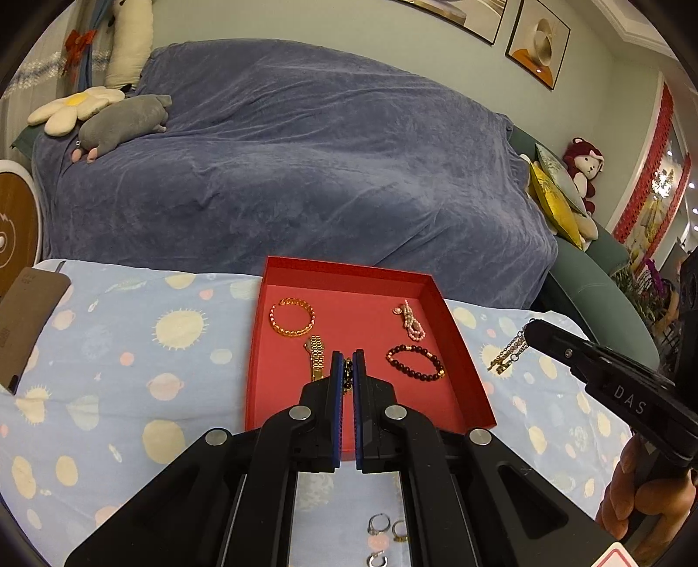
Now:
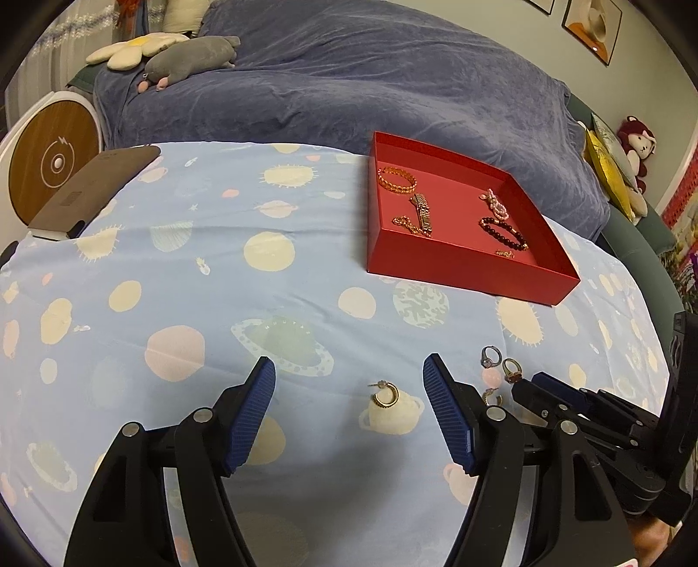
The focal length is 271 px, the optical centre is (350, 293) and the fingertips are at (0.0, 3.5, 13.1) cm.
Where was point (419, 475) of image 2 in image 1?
out of view
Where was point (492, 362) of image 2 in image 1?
[380, 529]
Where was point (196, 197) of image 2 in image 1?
[100, 361]
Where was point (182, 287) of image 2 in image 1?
[104, 473]
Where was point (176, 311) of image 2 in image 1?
[106, 494]
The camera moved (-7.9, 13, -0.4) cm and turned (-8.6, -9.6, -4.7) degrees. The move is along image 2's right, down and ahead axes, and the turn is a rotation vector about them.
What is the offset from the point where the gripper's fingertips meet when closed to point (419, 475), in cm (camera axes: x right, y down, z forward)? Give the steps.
Match in image 1: out of view, so can't triangulate
Depth by eye ~ 14.0 cm
Right of the camera ~ 4.4 cm
Down from the camera ~ 11.6 cm
From the fingertips = (right, down, depth) - fingertips = (4.4, 11.6, 14.0) - (0.0, 3.5, 13.1) = (4.4, 8.1, 0.9) cm
Would the fingertips close on that exact spot? no
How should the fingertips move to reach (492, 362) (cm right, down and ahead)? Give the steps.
Match in image 1: (380, 529)
Lens distortion: too large to triangulate
Depth by eye ~ 20.2 cm
Right of the camera ~ 12.1 cm
Down from the camera ~ 5.9 cm
From the fingertips = (right, down, depth) - fingertips = (12.1, 5.9, 20.2) - (0.0, 3.5, 13.1) = (12.1, 2.4, 7.1) cm
Would the fingertips close on that exact spot? no
